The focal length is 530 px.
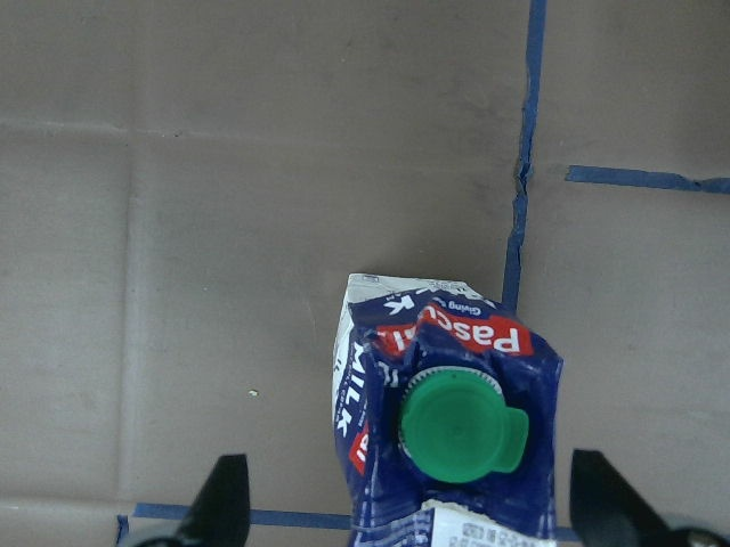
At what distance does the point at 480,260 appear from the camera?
335 millimetres

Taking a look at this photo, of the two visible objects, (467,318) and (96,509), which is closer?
(467,318)

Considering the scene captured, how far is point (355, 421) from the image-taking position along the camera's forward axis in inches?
8.11

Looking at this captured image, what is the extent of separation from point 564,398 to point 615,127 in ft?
0.579

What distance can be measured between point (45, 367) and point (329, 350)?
0.588 feet

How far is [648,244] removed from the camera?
33.8 centimetres

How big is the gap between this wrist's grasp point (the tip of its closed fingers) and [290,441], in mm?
199

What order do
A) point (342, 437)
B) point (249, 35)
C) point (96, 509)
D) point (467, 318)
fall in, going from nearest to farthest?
point (467, 318), point (342, 437), point (249, 35), point (96, 509)

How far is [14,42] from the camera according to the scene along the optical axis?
313 millimetres

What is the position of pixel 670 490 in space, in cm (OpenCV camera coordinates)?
(20.1, 14.9, 35.3)

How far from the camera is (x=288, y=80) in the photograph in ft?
1.053

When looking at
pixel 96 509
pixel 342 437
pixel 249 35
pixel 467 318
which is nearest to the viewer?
pixel 467 318

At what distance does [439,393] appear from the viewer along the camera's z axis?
0.485 feet

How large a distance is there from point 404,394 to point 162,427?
242 millimetres

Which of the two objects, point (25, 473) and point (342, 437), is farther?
point (25, 473)

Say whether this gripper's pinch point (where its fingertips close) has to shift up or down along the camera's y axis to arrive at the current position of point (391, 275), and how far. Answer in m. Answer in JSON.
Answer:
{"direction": "up", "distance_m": 0.057}

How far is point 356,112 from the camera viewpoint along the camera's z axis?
1.064 ft

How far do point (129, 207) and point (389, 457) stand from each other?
0.816ft

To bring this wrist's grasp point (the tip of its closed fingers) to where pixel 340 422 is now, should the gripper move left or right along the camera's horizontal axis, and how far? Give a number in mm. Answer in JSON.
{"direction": "left", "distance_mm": 24}

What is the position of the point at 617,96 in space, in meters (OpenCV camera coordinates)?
(0.154, -0.109, 0.329)

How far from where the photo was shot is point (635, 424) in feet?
1.143

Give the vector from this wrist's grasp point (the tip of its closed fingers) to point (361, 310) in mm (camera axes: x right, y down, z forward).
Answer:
(-15, -44, 50)

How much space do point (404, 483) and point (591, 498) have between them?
0.051 metres

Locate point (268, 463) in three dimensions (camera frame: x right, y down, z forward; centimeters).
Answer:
(-6.7, 12.6, 34.2)

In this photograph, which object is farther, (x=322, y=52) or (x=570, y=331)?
(x=570, y=331)

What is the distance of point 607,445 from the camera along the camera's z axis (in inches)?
13.74

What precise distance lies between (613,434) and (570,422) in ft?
0.099
